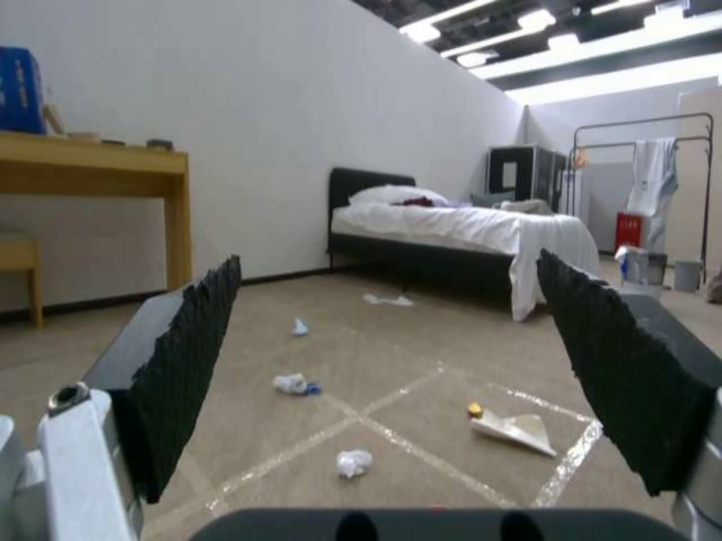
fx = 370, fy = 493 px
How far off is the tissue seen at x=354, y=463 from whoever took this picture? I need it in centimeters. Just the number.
102.9

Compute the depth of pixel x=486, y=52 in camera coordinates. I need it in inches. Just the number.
309.4

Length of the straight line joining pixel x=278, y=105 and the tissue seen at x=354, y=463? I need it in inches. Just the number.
109.8

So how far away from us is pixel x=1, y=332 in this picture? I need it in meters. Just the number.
1.950

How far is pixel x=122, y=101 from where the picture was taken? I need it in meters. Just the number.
2.417

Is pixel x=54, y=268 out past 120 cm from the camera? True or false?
True.

